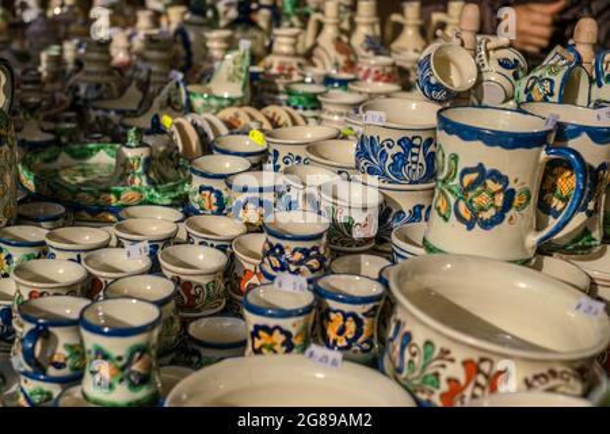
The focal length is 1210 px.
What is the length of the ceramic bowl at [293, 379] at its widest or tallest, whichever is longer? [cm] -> 16.2
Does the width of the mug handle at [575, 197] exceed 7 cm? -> nope
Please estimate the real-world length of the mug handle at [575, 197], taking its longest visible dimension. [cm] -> 7.7
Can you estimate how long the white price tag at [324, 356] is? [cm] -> 2.7
